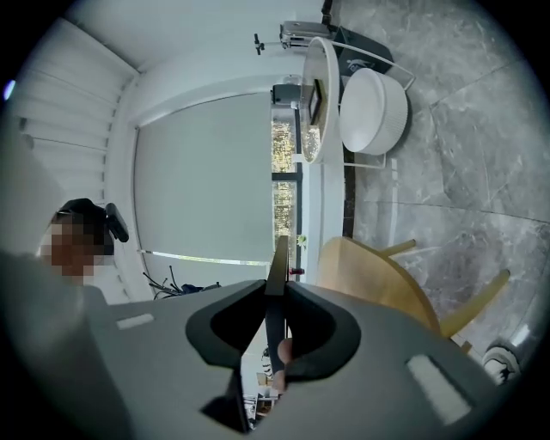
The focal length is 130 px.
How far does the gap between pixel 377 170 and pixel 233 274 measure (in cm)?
148.9

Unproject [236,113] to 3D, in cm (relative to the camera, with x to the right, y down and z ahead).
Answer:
(-38.5, -99.1, 99.4)

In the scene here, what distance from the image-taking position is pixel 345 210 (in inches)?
36.63

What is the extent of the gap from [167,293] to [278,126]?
1.82 m

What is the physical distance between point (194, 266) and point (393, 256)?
171.2 centimetres

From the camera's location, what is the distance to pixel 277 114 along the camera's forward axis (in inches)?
46.68

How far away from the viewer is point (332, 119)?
30.9 cm

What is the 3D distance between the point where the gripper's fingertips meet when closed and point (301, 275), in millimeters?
1252

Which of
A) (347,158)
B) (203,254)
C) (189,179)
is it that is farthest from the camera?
(203,254)

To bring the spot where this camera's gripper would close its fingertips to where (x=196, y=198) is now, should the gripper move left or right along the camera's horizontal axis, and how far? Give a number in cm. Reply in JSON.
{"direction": "left", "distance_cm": 78.0}

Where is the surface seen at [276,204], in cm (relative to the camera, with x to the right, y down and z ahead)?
(-1.5, -13.4, 126.6)

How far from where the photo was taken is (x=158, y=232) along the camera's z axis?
3.982ft

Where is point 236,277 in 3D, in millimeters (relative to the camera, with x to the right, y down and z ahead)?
(-425, 605, 1250)

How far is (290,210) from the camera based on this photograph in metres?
1.27

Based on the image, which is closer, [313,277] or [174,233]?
[313,277]

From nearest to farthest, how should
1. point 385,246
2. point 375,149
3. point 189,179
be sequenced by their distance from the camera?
point 375,149 → point 385,246 → point 189,179

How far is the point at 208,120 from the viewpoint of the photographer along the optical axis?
1010mm

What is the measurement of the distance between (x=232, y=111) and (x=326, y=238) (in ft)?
4.65

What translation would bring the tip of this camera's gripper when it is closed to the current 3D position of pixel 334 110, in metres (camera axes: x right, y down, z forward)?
(0.168, -0.359, 0.182)

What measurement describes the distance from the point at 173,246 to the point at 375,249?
1874 mm

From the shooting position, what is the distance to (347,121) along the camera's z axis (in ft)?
1.95

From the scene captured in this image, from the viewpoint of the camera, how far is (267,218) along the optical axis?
3.743 ft

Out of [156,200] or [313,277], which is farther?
[156,200]

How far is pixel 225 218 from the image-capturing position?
45.49 inches

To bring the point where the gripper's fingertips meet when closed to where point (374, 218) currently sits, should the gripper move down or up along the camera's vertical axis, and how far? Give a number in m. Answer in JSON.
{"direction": "up", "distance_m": 0.053}

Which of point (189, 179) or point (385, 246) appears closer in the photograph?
point (385, 246)

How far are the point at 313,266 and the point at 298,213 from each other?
491mm
